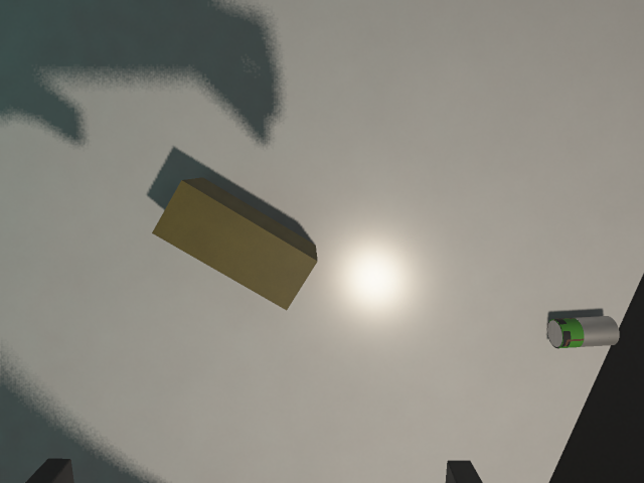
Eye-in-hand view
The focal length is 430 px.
Find how much deeper the surface at (x=209, y=138) is than the block seen at (x=236, y=240) in this image. No need to be exact. 5 cm
Which sits further from the lens, the surface at (x=384, y=48) or the surface at (x=178, y=473)? The surface at (x=178, y=473)
Tell me the distance between the surface at (x=608, y=333) and the block seen at (x=236, y=240). No need to be exact. 33 cm
distance camera the battery seen at (x=583, y=332)
No need to be exact. 38 cm
Could you estimate how far the surface at (x=155, y=354) is from the camera? No need to be exact. 39 cm
22 cm: is the surface at (x=608, y=333) farther than that from the camera? Yes or no? Yes
please estimate depth for the surface at (x=246, y=359)
No need to be exact. 40 cm
